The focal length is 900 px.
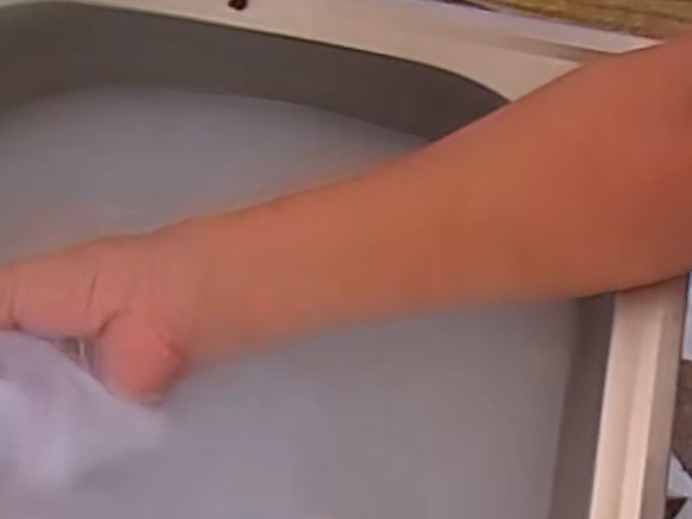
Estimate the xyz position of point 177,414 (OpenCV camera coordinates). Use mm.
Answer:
(-71, 65, 388)

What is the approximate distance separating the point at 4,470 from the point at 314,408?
126mm

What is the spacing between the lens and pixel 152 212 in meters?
0.496

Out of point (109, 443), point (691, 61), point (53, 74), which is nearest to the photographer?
point (691, 61)

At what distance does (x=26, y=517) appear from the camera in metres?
0.355

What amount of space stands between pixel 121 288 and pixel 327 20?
0.479 ft

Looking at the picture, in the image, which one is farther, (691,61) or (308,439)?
(308,439)

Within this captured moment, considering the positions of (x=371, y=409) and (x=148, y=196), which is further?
(x=148, y=196)

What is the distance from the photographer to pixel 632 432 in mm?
337

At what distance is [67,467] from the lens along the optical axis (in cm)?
36.8

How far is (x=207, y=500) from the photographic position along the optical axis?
0.386m

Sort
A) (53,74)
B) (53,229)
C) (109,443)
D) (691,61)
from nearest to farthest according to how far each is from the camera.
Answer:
(691,61), (109,443), (53,74), (53,229)

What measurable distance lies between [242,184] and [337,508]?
0.580 ft

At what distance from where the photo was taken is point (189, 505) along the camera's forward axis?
38.3 cm

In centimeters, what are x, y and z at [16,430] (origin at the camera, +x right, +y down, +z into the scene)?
(-12.7, 6.6, 36.2)

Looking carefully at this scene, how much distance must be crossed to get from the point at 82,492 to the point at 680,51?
0.923ft

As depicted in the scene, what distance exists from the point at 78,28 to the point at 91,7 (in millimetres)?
16

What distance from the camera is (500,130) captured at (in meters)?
0.334

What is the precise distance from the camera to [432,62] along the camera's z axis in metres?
0.397

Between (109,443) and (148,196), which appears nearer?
(109,443)

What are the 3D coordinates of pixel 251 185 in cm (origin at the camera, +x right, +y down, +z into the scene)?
(-4.9, -3.9, 47.9)

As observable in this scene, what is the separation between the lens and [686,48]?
0.990 feet

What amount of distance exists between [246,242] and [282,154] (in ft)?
0.387
